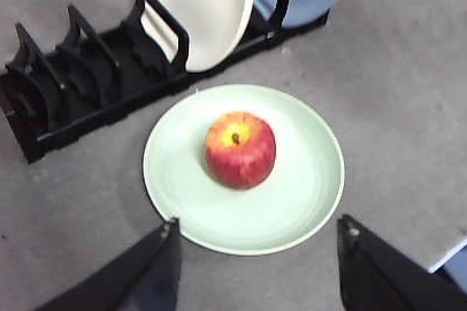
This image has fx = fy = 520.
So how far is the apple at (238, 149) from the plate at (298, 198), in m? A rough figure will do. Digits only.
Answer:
0.09
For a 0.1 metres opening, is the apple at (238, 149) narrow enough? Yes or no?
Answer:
Yes.
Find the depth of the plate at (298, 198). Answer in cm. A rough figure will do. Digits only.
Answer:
52
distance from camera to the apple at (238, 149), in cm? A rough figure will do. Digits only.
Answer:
48
